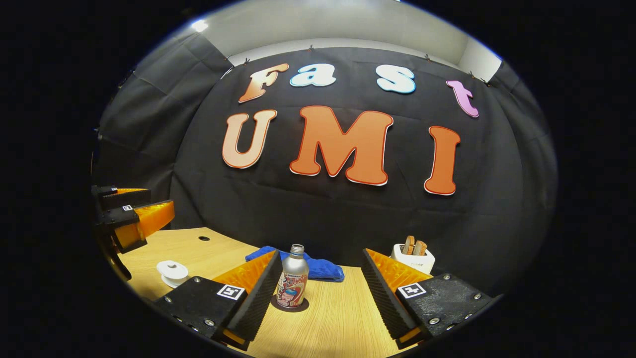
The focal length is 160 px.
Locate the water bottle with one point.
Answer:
(292,276)

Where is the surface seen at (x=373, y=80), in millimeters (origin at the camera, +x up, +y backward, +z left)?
(522, -548, -246)

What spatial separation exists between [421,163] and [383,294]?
1.711 feet

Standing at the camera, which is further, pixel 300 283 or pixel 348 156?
pixel 348 156

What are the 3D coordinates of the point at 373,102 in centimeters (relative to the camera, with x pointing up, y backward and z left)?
(36.0, -52.7, -21.3)

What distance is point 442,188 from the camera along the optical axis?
0.431m

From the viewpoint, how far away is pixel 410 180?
1.536ft

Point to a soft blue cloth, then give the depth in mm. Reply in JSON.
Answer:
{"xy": [323, 269], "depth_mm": 440}

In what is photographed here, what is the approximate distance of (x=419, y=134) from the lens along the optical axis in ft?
1.547

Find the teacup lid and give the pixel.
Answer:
[172,268]

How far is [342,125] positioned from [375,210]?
355mm

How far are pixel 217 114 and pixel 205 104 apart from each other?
0.226 meters

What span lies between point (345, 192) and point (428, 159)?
0.330 meters

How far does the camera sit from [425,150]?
0.462 metres

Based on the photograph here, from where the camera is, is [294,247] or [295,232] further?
[295,232]

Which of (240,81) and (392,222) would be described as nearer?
(392,222)

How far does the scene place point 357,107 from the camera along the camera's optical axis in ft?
1.754

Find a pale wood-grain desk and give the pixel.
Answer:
(343, 323)

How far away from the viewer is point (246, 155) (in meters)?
0.588

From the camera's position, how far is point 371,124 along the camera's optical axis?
0.510 meters

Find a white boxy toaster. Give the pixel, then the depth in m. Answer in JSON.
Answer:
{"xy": [413, 258], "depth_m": 0.320}

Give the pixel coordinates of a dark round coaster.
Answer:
(303,307)

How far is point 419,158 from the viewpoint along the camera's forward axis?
46.5cm
